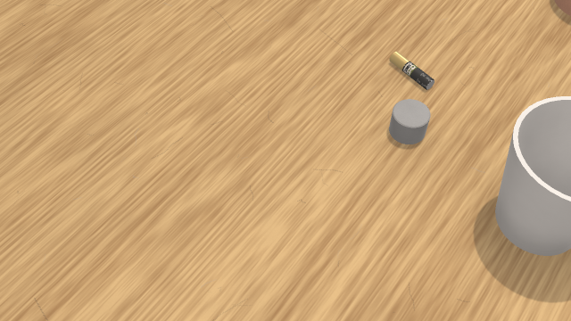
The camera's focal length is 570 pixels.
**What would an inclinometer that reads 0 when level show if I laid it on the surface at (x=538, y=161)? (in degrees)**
about 81 deg

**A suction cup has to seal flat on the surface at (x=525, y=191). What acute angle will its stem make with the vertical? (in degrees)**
about 82 deg

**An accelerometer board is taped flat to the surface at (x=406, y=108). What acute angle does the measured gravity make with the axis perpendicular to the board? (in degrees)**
about 0 deg

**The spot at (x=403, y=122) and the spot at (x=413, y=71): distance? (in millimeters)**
about 70 millimeters

